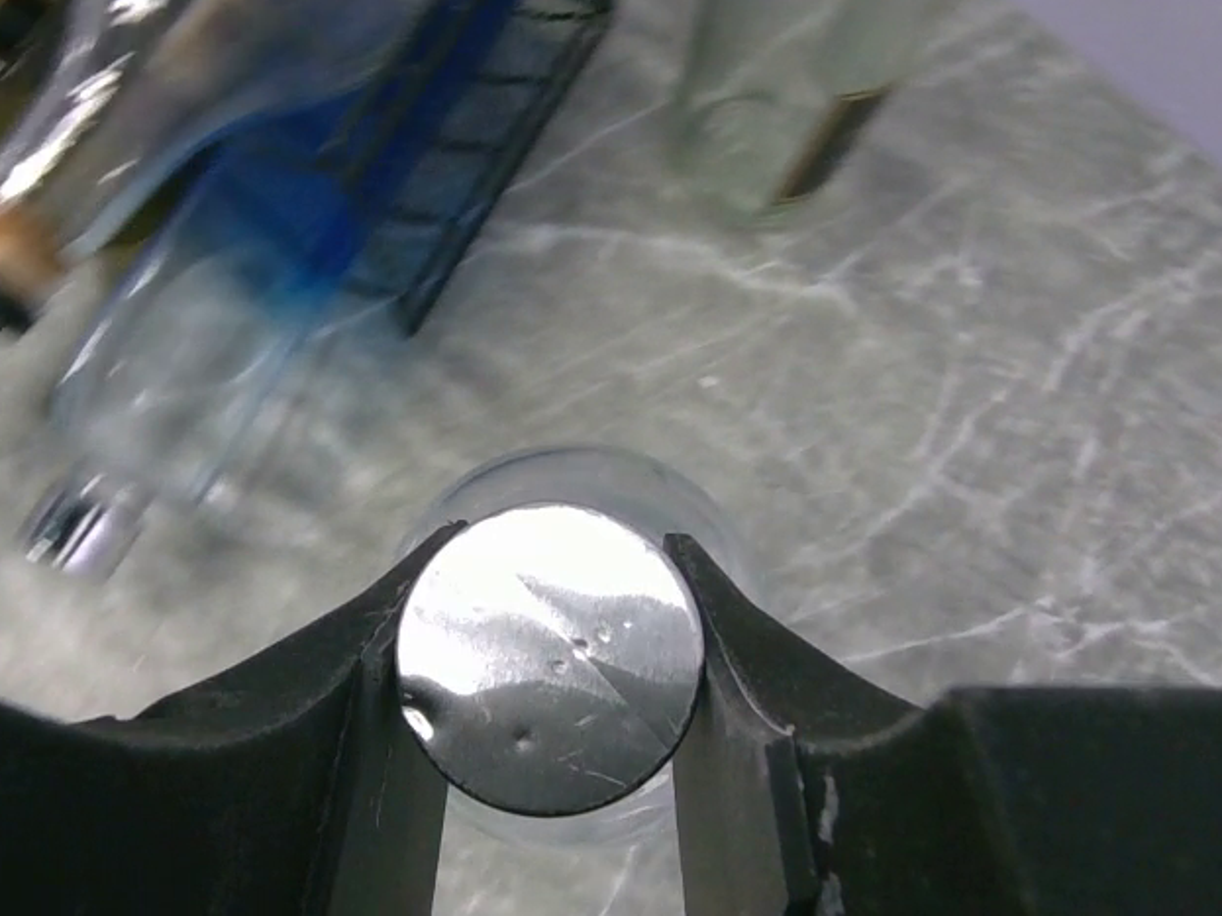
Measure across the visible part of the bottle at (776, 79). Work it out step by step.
True span ≈ 7.6 cm
Edges: (689, 54), (877, 108)
Span in the image = √((877 − 689)² + (108 − 54)²) = 196 px
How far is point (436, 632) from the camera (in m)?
0.101
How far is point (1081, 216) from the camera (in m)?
0.424
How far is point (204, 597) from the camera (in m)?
0.349
